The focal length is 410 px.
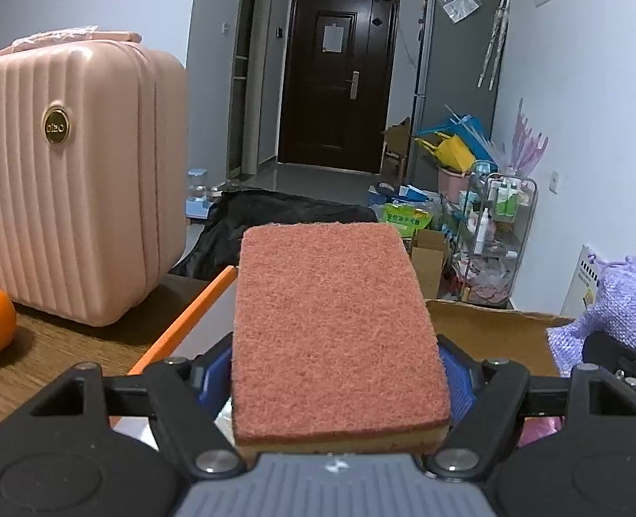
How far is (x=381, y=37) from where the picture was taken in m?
3.94

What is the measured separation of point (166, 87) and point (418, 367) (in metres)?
0.30

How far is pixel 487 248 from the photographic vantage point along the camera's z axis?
1.81m

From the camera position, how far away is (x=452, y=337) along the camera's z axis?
29.7cm

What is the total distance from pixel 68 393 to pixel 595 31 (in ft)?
5.49

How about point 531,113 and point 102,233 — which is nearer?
point 102,233

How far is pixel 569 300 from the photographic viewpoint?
1194 mm

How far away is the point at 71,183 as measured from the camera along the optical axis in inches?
9.98

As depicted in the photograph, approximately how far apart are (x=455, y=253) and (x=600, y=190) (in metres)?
1.00

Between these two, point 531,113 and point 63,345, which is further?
point 531,113

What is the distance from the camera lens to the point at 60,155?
0.25 metres

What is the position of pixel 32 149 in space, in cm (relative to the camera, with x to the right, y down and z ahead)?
(-21.7, -7.9, 24.7)

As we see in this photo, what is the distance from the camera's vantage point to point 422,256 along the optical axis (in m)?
1.92

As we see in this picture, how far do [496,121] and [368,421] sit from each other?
277.0 cm

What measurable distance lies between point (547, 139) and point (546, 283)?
0.65 metres

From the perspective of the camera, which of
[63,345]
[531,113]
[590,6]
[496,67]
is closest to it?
[63,345]

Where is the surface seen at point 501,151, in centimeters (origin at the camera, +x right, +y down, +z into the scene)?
(110.0, -63.8, 223.6)

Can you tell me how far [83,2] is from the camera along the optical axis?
213.3cm

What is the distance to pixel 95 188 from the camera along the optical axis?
257 mm

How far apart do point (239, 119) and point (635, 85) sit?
3285 millimetres

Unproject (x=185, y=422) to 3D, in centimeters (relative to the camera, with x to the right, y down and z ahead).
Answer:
(-2.6, 3.2, 7.4)

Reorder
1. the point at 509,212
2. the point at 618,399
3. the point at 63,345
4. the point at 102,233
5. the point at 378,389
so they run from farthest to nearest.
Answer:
1. the point at 509,212
2. the point at 63,345
3. the point at 102,233
4. the point at 378,389
5. the point at 618,399

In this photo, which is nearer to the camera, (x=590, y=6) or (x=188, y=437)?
(x=188, y=437)
